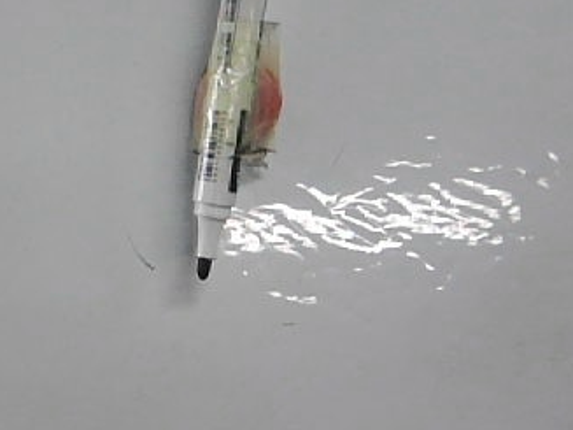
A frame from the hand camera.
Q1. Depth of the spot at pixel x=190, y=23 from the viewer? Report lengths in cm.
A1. 30.9

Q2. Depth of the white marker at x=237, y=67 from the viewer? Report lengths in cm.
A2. 28.4

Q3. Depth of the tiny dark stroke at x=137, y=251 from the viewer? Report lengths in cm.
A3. 30.3

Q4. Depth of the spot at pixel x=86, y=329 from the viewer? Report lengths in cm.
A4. 29.9

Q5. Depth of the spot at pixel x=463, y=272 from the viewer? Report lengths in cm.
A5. 32.1

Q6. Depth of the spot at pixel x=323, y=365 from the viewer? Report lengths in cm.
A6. 31.2

